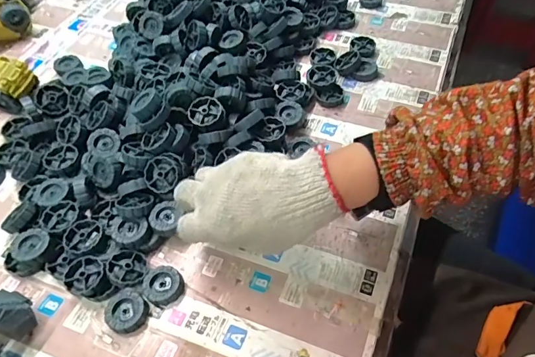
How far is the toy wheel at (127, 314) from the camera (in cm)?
39.7
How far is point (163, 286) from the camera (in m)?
0.406
